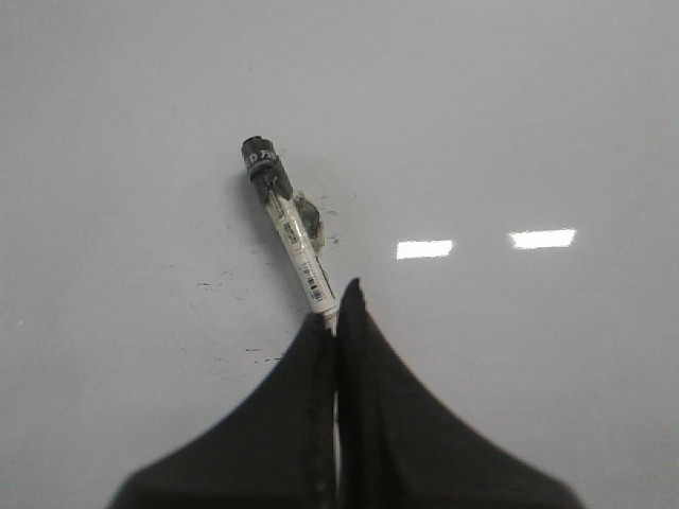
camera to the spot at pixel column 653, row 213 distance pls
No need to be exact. Approximately 321 millimetres.
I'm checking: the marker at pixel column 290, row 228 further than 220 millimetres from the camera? Yes.
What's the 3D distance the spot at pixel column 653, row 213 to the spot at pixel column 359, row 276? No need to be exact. Just about 184 millimetres.
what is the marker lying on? a white, glossy surface
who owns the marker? can't tell from the photo
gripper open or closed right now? It looks closed, with the dark fingertips together.
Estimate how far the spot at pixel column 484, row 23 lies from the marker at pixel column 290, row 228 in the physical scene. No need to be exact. My estimate is 184 millimetres.
